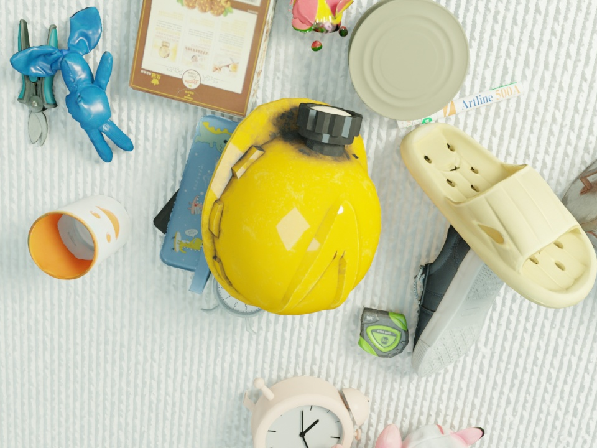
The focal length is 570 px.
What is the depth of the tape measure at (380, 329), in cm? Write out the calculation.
Opposite edges: (359, 333), (408, 333)
Real span parallel to the image plane ≈ 6.2 cm
Span in pixels = 408 − 359 = 49 px
Depth = focal length × real span ÷ span in pixels = 570 × 6.2 ÷ 49 = 72.1 cm
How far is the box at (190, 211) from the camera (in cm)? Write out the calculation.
Opposite edges: (221, 118), (190, 291)
Real span parallel to the image plane ≈ 21.1 cm
Span in pixels = √((221 − 190)² + (291 − 118)²) = 176 px
Depth = focal length × real span ÷ span in pixels = 570 × 21.1 ÷ 176 = 68.3 cm
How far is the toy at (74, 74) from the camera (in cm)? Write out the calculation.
Opposite edges: (34, 45), (111, 160)
Real span parallel to the image plane ≈ 16.3 cm
Span in pixels = √((111 − 34)² + (160 − 45)²) = 138 px
Depth = focal length × real span ÷ span in pixels = 570 × 16.3 ÷ 138 = 67.3 cm
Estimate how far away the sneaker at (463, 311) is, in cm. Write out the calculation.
Opposite edges: (473, 251), (415, 372)
Real span parallel to the image plane ≈ 16.2 cm
Span in pixels = √((473 − 415)² + (372 − 251)²) = 134 px
Depth = focal length × real span ÷ span in pixels = 570 × 16.2 ÷ 134 = 68.9 cm
